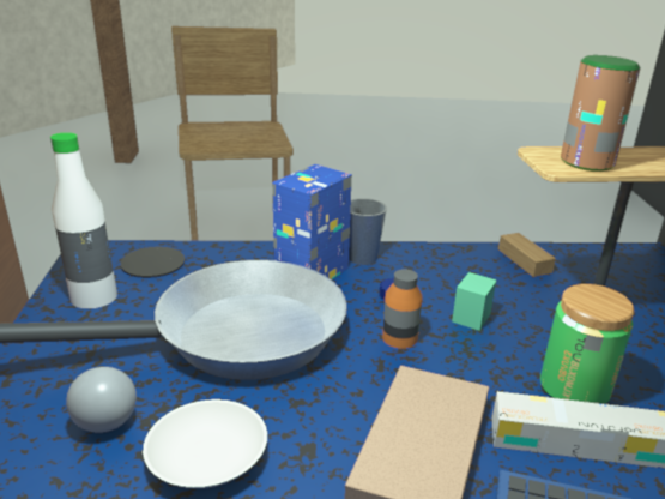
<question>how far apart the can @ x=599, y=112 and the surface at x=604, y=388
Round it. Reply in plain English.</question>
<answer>I'd say 12 inches.</answer>
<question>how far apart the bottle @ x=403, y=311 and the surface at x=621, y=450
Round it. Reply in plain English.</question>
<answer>I'd say 12 inches.</answer>
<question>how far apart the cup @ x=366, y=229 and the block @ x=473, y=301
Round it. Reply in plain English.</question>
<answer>I'd say 9 inches.</answer>
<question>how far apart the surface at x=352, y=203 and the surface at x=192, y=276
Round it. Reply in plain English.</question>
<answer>I'd say 11 inches.</answer>
